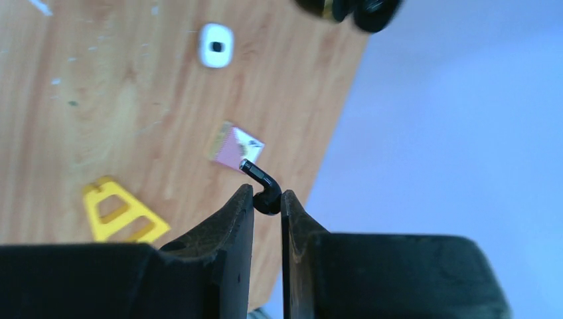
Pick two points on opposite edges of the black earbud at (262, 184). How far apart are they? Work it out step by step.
True size: about 2.6 cm
Edge pixels: (255, 165), (273, 214)
Size in the image = sqrt((273 - 255)^2 + (214 - 165)^2) = 52 px
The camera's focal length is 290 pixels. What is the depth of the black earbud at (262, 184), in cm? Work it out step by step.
Depth = focal length * true size / size in the image = 290 * 2.6 / 52 = 14.5 cm
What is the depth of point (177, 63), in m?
0.356
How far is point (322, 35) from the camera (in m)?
0.544
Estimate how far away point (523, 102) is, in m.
0.503
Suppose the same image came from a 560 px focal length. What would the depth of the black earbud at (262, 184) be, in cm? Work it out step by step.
Depth = focal length * true size / size in the image = 560 * 2.6 / 52 = 28.0 cm
